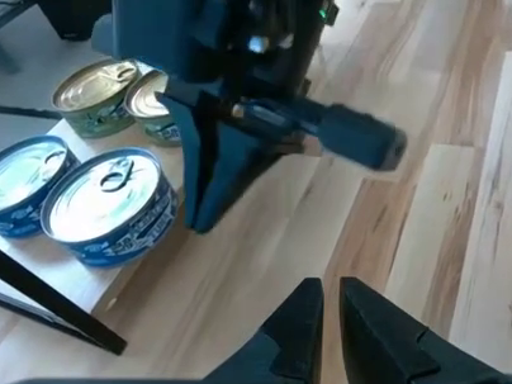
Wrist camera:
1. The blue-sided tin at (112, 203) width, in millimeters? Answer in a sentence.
A gripper closing on the blue-sided tin at (112, 203) needs an opening of about 77 millimeters.
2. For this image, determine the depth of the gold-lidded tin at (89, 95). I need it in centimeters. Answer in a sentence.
The camera sees the gold-lidded tin at (89, 95) at a depth of 37.3 centimeters.
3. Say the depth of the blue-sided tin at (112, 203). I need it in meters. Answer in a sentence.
The distance from the camera to the blue-sided tin at (112, 203) is 0.271 meters.
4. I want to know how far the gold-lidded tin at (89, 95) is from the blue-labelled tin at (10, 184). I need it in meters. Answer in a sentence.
The estimated distance from the blue-labelled tin at (10, 184) to the gold-lidded tin at (89, 95) is 0.111 meters.
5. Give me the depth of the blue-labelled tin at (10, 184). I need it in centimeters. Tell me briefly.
The blue-labelled tin at (10, 184) sits 31.1 centimeters from the camera.
